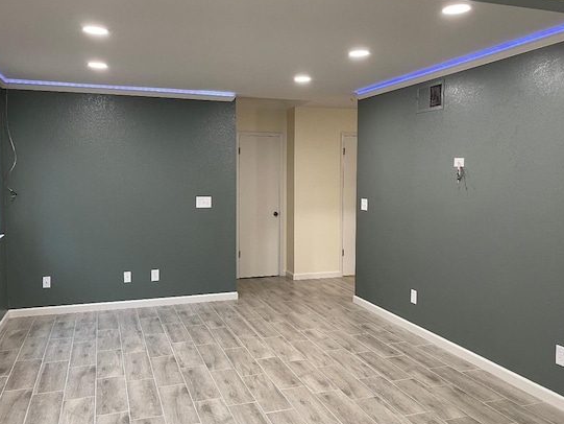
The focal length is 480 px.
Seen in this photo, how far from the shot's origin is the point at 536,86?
325cm

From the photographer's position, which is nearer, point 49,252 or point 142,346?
point 142,346

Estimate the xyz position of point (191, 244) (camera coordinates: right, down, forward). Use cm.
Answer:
(-107, 38, 566)

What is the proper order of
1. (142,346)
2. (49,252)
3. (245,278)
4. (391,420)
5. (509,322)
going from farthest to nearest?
(245,278), (49,252), (142,346), (509,322), (391,420)

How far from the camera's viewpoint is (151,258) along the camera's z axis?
5.49m

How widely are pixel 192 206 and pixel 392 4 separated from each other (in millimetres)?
3656

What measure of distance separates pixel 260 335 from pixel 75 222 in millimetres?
2360

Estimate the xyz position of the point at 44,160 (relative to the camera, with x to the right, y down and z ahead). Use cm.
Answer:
(-250, -54, 502)

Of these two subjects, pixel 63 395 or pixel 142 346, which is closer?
pixel 63 395

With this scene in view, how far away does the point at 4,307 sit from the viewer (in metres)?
4.84

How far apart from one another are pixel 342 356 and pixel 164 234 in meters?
2.56

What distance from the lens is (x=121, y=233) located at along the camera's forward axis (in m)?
5.36

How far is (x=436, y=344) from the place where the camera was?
14.1ft

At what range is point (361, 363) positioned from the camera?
389 centimetres

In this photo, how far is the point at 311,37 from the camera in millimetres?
3097

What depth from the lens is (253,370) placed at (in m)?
3.74

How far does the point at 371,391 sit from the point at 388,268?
1801 millimetres

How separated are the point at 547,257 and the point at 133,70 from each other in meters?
3.59

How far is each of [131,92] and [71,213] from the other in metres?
1.46

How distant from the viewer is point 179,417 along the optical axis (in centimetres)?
303

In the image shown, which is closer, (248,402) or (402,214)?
(248,402)

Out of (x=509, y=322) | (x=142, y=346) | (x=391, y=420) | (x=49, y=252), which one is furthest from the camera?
(x=49, y=252)

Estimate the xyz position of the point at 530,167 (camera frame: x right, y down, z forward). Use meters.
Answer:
(1.69, -0.30, 3.31)
